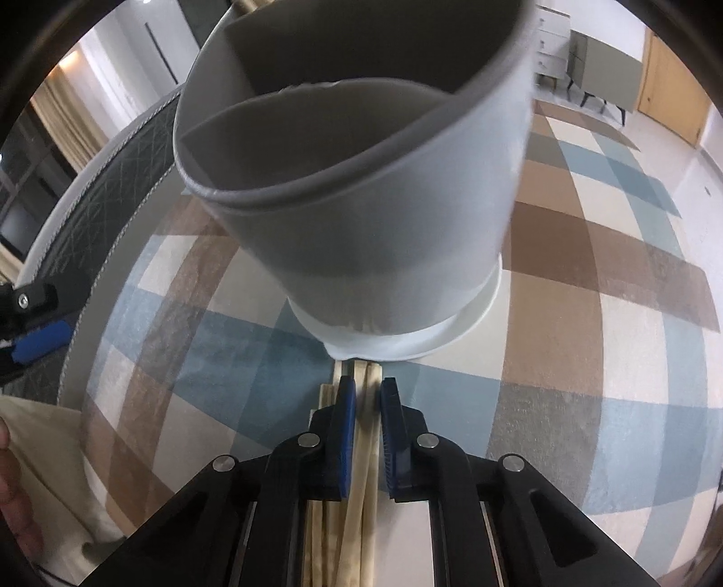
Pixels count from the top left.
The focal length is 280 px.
<question>how far away is pixel (306, 493) from the camera in this shot</question>
<answer>Approximately 6.3 cm.</answer>
<question>Which is nearer to us in this shot, pixel (545, 448) or pixel (369, 271)?</question>
<answer>Pixel (369, 271).</answer>
<question>Which one is closer up, pixel (434, 311) or pixel (185, 214)?</question>
<answer>Pixel (434, 311).</answer>
<question>What's the range from the camera to pixel (430, 294)?</question>
<answer>Approximately 7.9 cm.</answer>
